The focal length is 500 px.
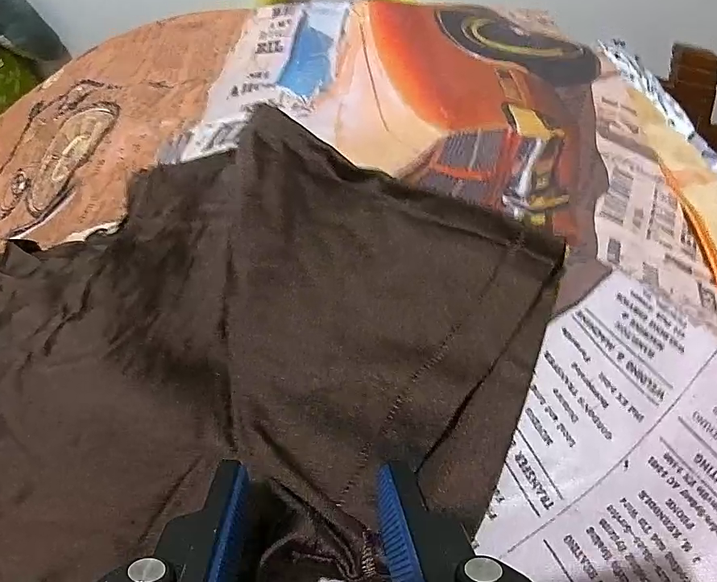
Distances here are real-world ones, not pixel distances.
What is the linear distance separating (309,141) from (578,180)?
0.602 ft

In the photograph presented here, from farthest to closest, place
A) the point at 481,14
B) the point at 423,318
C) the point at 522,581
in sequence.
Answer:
the point at 481,14
the point at 423,318
the point at 522,581

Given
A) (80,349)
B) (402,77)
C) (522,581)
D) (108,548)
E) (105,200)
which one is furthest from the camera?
(402,77)

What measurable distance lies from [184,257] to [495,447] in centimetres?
13.4

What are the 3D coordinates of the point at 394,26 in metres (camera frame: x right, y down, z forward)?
(0.039, -0.253, 0.429)

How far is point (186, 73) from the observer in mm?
467

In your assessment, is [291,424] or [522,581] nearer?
[522,581]

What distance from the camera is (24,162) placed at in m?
0.46

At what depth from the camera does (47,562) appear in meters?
0.11

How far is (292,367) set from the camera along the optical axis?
0.14 m

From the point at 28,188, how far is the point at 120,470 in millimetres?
450

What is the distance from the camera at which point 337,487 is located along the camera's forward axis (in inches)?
4.50

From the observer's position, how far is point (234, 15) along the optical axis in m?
0.52

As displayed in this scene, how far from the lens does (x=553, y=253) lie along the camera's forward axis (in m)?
0.16

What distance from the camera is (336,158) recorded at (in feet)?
0.61

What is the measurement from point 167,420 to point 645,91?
455 mm

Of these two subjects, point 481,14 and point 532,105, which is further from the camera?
point 481,14

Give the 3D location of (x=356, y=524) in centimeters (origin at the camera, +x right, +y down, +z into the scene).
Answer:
(0.0, 5.5, 10.9)

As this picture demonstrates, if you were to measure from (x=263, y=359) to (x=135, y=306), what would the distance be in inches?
2.97

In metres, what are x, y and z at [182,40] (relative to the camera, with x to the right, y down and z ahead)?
(-0.199, -0.307, 0.518)

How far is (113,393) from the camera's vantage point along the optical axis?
15.0cm

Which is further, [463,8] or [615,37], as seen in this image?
[615,37]

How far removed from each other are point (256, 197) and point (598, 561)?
153mm
